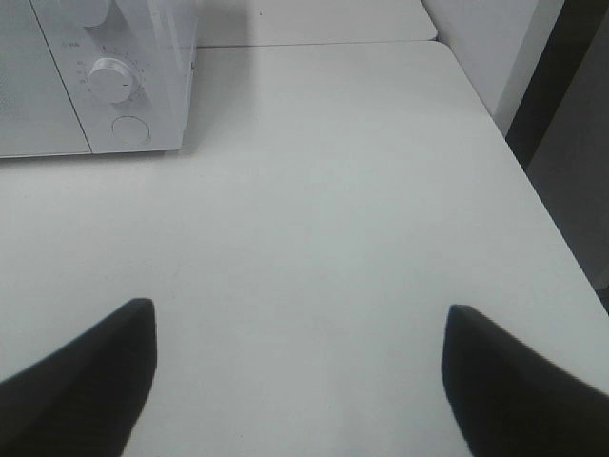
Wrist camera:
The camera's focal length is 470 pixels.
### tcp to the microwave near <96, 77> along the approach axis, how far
33.6 centimetres

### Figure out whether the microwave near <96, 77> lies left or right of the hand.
left

